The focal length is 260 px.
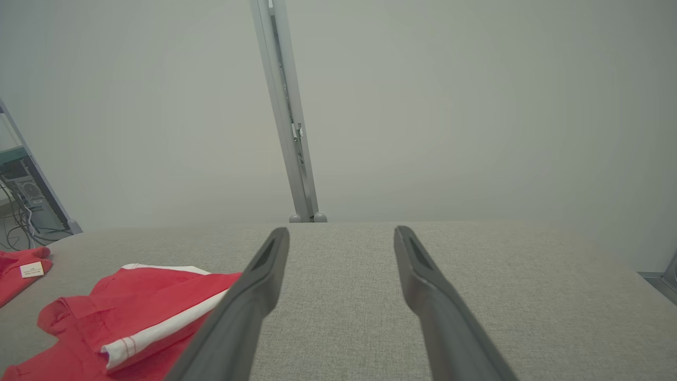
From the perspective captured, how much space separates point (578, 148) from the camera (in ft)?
1.829

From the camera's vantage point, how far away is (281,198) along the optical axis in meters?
0.775

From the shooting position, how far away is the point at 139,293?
0.252 meters

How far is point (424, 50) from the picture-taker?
54.2cm

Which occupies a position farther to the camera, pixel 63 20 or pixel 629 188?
pixel 63 20

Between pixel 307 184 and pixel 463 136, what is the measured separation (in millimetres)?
419

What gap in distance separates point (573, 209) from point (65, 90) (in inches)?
56.57

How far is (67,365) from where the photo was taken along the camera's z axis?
192mm

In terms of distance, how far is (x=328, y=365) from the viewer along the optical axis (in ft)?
0.721

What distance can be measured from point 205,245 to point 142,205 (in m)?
0.653

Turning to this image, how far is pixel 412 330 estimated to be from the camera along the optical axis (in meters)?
0.242

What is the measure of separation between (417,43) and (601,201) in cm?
56.9

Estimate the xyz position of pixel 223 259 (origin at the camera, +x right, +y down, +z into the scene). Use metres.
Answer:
(-0.166, 0.070, 0.382)

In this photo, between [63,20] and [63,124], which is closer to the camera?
[63,20]

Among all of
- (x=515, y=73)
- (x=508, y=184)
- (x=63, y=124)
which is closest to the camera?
(x=515, y=73)

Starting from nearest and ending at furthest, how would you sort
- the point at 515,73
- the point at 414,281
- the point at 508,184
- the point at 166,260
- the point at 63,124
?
the point at 414,281, the point at 166,260, the point at 515,73, the point at 508,184, the point at 63,124

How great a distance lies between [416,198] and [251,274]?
2.190 ft

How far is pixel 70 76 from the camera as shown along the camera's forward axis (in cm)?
71.2

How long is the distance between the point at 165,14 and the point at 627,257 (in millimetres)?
1303

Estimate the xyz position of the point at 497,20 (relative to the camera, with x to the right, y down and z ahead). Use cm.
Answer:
(31.4, -37.5, 49.3)

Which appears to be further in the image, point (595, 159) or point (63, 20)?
point (63, 20)

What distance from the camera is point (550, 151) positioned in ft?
1.887

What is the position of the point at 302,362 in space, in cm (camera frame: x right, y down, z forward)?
(-3.0, 13.1, 22.4)
